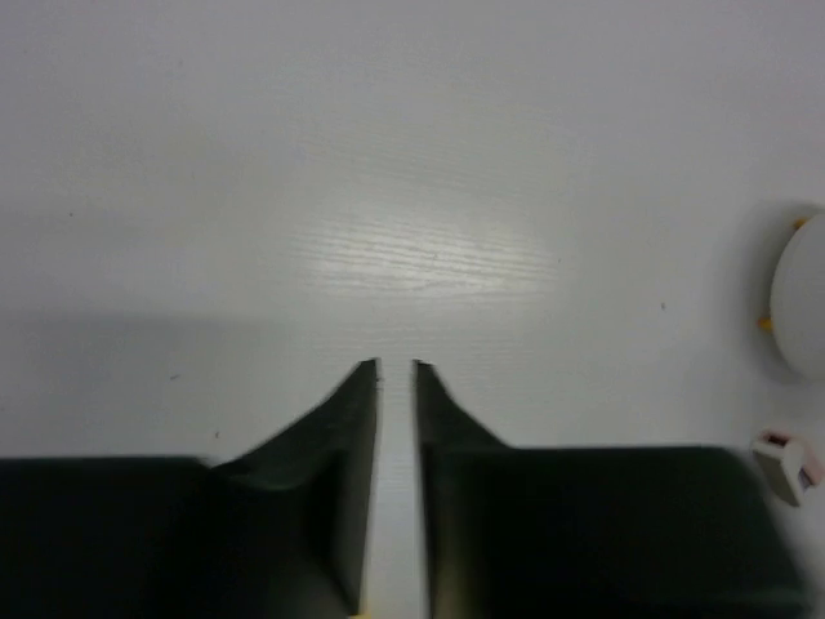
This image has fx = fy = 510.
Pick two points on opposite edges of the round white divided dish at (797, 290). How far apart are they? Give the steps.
Actual size ~ 10.7 cm
Edges: (797, 232), (797, 370)
Size in pixels = 370 - 232 = 138 px
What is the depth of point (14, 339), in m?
0.244
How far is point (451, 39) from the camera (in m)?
0.301
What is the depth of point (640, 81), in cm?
34.7
